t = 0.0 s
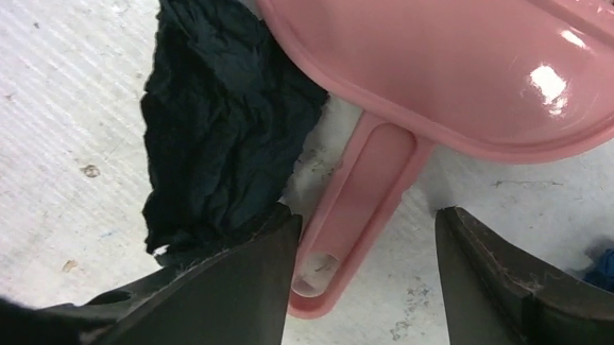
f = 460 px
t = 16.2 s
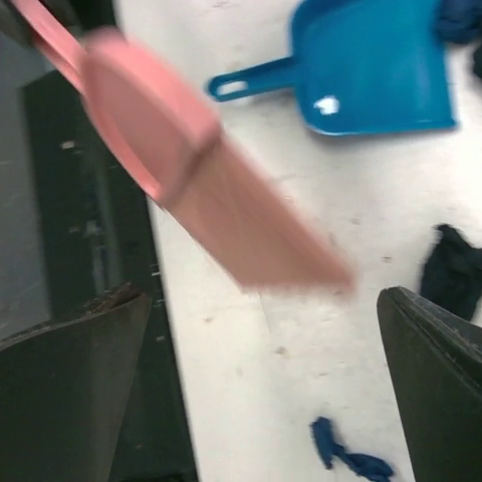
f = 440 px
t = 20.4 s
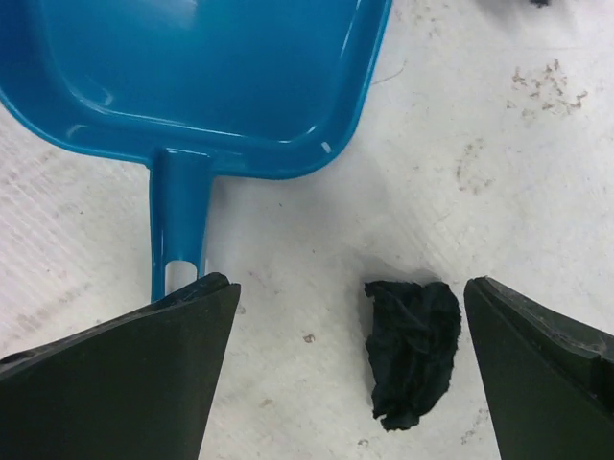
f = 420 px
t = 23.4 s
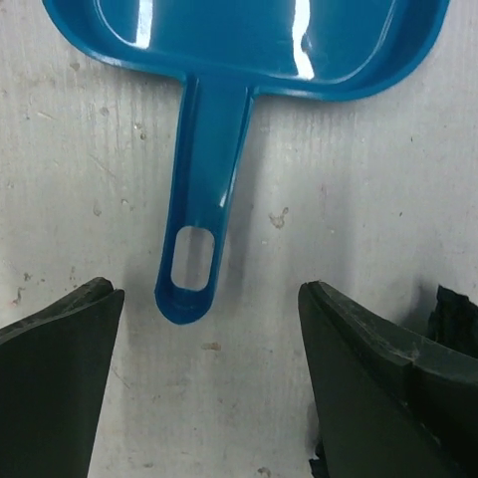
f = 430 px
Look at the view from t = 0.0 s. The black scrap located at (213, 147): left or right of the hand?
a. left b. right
a
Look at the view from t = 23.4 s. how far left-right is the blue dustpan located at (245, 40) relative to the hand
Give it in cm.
right: 1.3cm
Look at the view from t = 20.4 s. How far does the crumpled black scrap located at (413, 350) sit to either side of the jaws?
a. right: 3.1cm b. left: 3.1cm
a
